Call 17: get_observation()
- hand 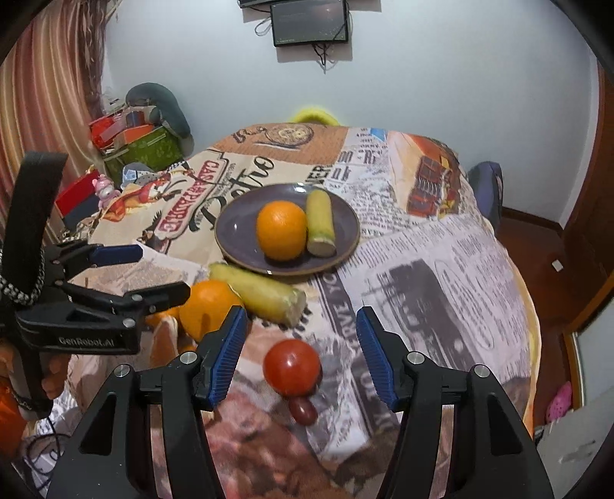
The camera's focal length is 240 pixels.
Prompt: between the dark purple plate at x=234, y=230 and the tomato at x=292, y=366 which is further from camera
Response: dark purple plate

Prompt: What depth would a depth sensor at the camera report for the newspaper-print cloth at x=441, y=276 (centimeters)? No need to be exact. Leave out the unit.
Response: 25

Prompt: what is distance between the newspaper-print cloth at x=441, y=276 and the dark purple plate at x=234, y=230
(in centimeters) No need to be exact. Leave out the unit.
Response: 28

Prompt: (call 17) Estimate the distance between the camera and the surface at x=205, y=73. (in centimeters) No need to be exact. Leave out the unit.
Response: 109

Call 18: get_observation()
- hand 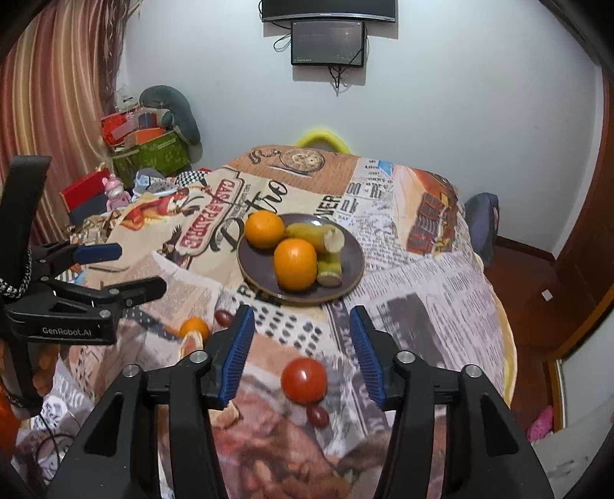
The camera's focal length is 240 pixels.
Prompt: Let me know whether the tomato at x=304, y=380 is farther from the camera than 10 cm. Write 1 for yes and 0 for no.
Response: 1

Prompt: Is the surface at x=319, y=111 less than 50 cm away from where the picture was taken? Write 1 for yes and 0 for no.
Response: 0

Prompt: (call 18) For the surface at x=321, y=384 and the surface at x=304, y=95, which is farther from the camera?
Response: surface at x=304, y=95

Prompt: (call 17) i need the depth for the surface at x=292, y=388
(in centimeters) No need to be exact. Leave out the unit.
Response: 16

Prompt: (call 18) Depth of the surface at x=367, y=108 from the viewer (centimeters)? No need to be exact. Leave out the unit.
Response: 112

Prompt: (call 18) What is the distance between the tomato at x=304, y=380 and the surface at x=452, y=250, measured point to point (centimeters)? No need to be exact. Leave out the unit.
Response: 37

